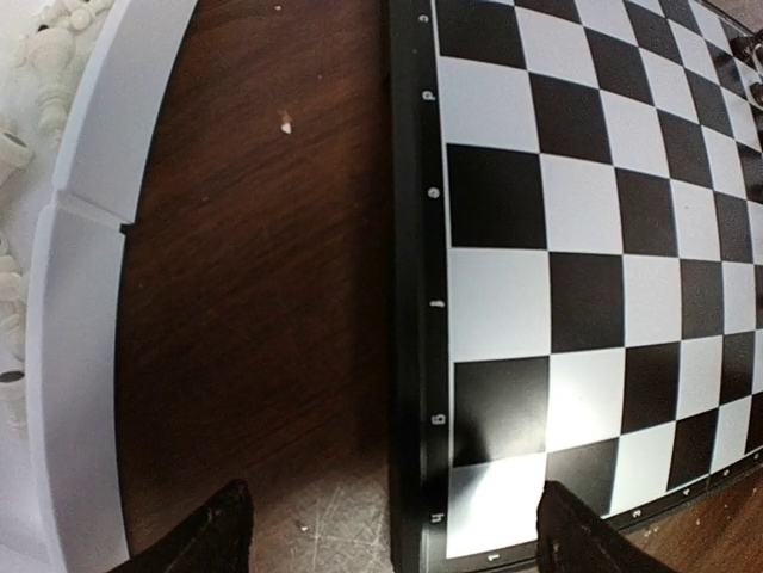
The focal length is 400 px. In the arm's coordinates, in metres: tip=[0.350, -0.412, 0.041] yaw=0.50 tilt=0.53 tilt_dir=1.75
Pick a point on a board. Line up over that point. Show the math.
Board: pixel (578, 190)
Going straight down, the gripper lands at: (381, 473)
Gap right in the picture ≈ 0.062 m
Gap up in the picture ≈ 0.090 m
Picture right, in the arm's axes = (cos(yaw), sin(yaw)) = (cos(0.50), sin(0.50)) = (0.878, 0.479)
Picture up, in the arm's axes = (-sin(yaw), cos(yaw)) = (-0.479, 0.878)
Move = gap right × picture right + gap up × picture up = 0.062 × (0.878, 0.479) + 0.090 × (-0.479, 0.878) = (0.011, 0.109) m
New position = tip + move = (0.350, -0.412) + (0.011, 0.109) = (0.361, -0.303) m
Length of the move = √(0.011² + 0.109²) = 0.110 m
Lined up already (within 0.02 m)? 0.110 ≥ 0.02, so no
